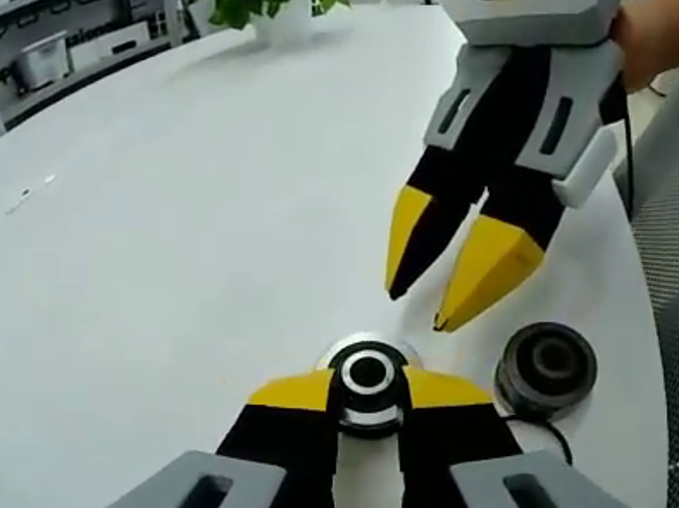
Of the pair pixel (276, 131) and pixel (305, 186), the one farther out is pixel (276, 131).
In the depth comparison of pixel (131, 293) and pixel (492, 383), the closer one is pixel (492, 383).
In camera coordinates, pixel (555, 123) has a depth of 112 mm.
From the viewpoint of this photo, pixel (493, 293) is 125 mm away.
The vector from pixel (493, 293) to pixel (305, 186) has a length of 177 mm.
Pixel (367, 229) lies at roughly 225 mm from the camera.
